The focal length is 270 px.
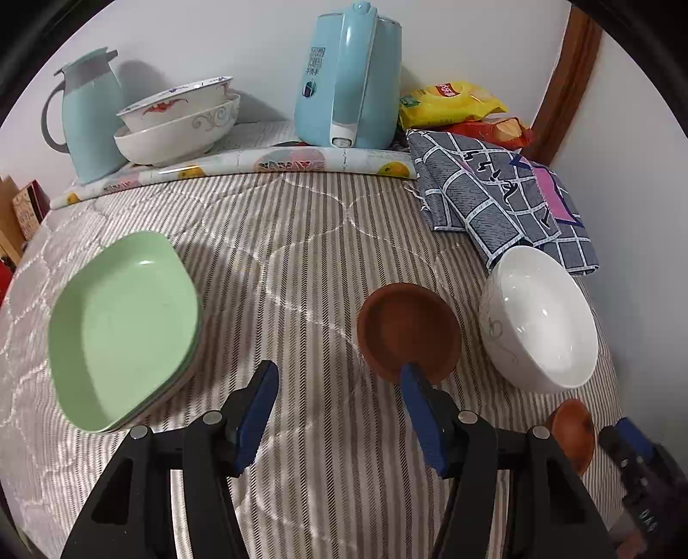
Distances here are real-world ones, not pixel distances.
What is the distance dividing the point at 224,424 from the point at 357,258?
0.180 metres

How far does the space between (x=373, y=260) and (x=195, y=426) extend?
0.191 m

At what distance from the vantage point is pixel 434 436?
7.1 centimetres

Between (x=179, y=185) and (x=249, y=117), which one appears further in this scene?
(x=249, y=117)

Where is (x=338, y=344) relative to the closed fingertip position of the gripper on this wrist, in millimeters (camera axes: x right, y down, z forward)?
(-1, -3, 53)

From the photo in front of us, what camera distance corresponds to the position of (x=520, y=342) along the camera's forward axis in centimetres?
13.2

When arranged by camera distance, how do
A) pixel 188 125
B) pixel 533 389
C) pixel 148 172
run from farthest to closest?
pixel 148 172 > pixel 188 125 > pixel 533 389

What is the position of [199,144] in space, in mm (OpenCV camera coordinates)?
(-176, -195, 255)

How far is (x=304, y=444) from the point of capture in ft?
0.476

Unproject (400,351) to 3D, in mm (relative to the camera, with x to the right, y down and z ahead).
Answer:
(40, 34, 167)

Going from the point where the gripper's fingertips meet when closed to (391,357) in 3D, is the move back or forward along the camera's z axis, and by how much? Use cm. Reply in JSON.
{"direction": "forward", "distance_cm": 3.0}

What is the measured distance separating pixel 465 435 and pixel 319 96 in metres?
0.343

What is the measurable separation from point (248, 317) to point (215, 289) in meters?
0.040

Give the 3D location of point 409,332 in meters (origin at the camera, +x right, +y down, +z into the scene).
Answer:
(0.047, 0.022, 0.174)

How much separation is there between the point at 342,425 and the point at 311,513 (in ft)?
0.206

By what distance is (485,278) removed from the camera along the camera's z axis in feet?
0.766

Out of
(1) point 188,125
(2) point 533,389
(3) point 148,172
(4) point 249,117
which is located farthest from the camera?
(4) point 249,117

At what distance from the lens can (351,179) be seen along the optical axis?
11.37 inches

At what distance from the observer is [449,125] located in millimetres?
313

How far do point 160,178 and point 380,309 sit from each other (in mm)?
313

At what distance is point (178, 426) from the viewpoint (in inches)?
5.39

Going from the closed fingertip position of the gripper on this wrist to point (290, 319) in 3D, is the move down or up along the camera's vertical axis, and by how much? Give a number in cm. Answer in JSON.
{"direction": "up", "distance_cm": 2.0}

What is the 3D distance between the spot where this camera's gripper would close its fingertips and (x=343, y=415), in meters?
0.048

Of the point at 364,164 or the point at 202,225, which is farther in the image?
the point at 364,164

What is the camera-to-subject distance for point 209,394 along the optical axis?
0.153m

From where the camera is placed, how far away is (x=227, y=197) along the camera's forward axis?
9.99 inches

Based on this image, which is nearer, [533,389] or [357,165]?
[533,389]
